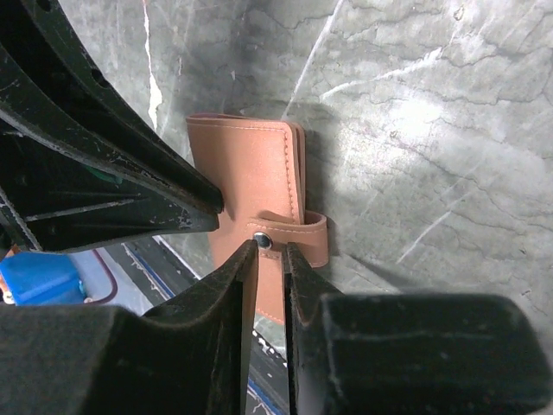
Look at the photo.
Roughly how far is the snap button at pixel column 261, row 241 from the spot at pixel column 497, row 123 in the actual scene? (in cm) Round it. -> 10
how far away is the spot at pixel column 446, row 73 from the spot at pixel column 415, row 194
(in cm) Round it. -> 4
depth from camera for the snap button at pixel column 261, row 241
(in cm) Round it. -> 16
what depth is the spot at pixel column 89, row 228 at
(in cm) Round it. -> 16
